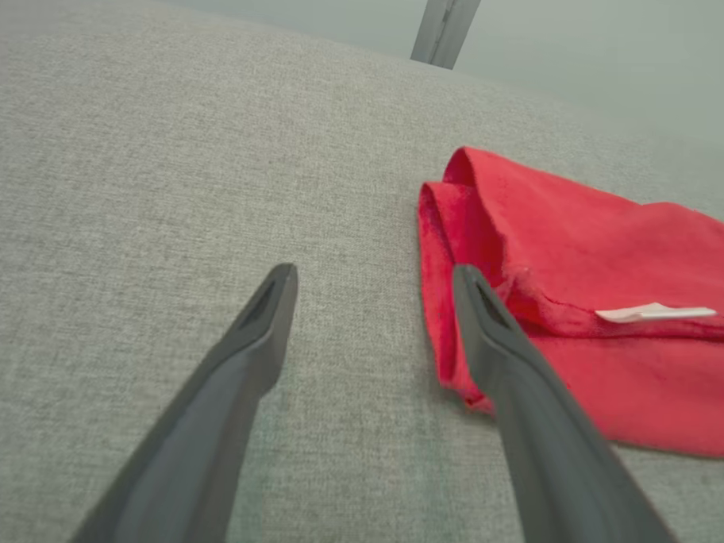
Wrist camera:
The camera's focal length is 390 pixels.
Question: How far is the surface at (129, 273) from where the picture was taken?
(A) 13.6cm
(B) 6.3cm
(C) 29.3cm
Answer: (A) 13.6cm

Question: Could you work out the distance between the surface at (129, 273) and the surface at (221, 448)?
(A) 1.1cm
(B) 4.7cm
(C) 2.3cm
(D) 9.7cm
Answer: (D) 9.7cm

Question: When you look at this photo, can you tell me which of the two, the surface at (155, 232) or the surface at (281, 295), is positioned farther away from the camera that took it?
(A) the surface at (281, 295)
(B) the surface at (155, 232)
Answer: (B) the surface at (155, 232)

